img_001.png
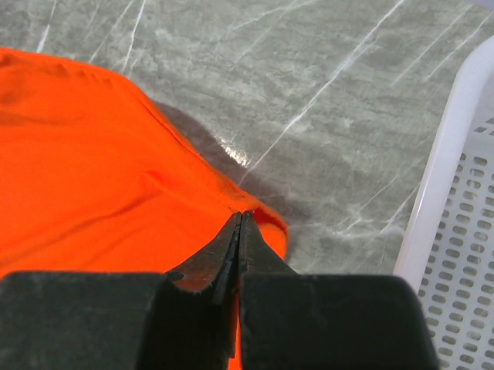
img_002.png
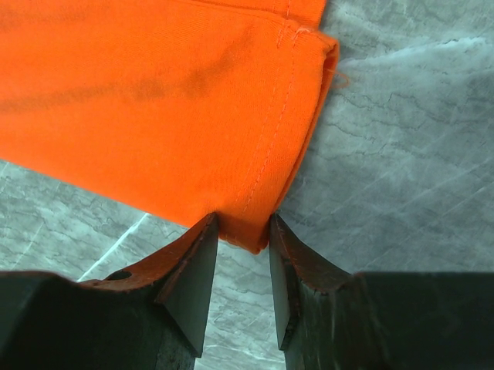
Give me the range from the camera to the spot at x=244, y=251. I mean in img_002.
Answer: 163 mm
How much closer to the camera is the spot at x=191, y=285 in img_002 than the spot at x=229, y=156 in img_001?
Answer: 182 mm
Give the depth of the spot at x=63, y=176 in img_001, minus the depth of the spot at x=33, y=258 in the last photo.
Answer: 53 mm
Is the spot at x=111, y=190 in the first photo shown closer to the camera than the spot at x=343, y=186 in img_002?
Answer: no
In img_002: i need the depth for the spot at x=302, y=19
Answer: 109 mm
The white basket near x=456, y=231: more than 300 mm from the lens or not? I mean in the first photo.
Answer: no
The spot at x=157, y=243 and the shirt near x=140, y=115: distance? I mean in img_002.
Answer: 75 mm
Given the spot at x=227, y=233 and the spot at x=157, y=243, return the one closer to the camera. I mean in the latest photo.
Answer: the spot at x=227, y=233
